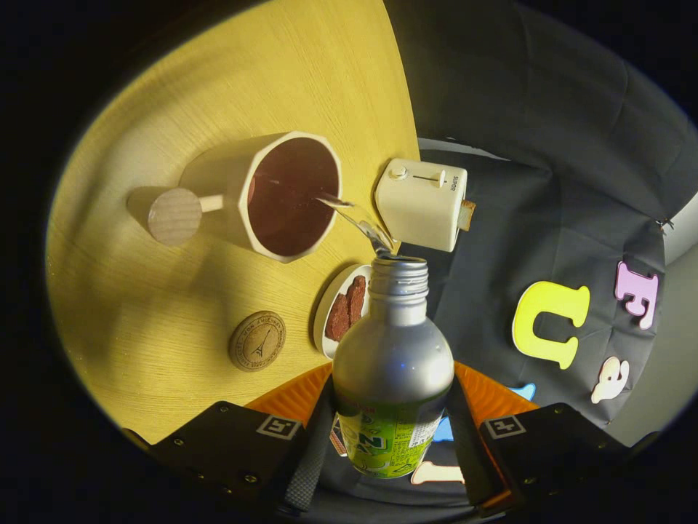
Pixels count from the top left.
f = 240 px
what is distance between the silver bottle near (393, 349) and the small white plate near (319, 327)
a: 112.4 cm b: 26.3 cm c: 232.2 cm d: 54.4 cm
b
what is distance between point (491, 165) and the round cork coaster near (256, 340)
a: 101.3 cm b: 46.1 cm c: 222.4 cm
a
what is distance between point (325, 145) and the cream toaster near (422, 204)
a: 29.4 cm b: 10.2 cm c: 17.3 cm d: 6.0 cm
a
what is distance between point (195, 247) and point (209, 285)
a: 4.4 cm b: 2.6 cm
a
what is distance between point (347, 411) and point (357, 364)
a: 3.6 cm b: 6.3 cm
a
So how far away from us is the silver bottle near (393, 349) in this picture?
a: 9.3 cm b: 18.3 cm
a
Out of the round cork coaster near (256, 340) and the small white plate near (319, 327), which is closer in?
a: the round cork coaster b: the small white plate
a
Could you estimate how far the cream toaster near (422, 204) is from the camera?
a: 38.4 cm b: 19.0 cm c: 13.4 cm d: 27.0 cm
a
